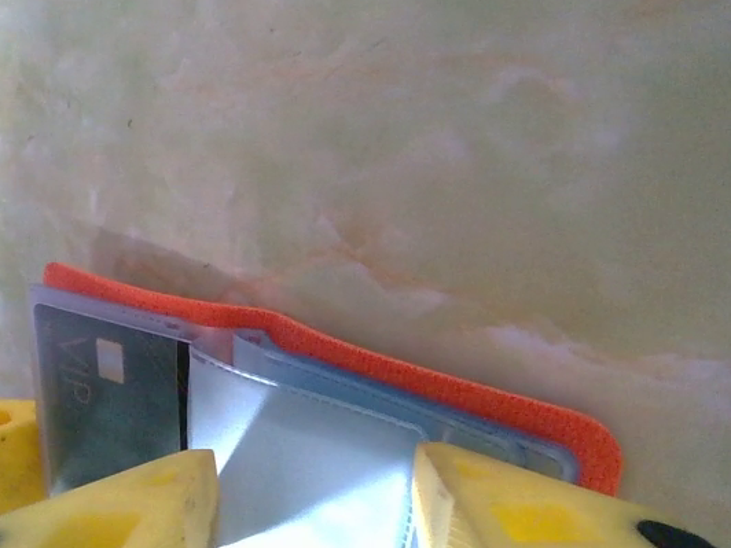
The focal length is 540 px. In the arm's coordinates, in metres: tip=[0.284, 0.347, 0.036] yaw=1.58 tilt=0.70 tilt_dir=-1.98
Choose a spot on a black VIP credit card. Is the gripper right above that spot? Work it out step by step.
Black VIP credit card: pixel (114, 379)
Going straight down, the gripper lands at: (357, 441)
Error right in the image ≈ -0.069 m
Error up in the image ≈ 0.000 m
Image right, in the arm's axes = (cos(yaw), sin(yaw)) = (cos(1.58), sin(1.58)) = (-0.009, 1.000)
Image up, in the arm's axes = (-sin(yaw), cos(yaw)) = (-1.000, -0.009)
Move = error right × image right + error up × image up = -0.069 × (-0.009, 1.000) + 0.000 × (-1.000, -0.009) = (0.001, -0.069) m
Target = tip + move = (0.284, 0.347) + (0.001, -0.069) = (0.285, 0.278) m
Distance to move = √(0.001² + (-0.069)²) = 0.069 m
Lined up (within 0.02 m)? 0.069 ≥ 0.02, so no
